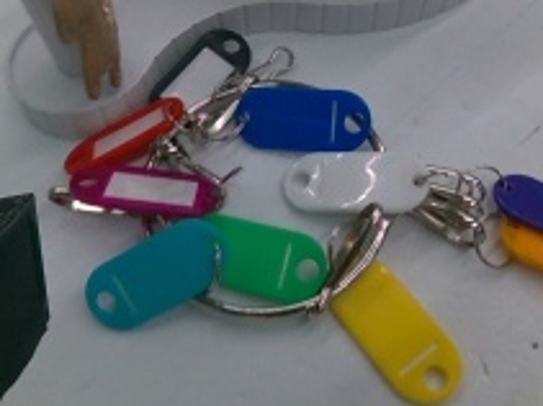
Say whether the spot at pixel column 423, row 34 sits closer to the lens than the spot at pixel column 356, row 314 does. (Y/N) N.
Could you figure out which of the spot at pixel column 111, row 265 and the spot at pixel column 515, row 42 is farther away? It's the spot at pixel column 515, row 42.
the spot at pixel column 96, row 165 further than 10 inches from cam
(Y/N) N.
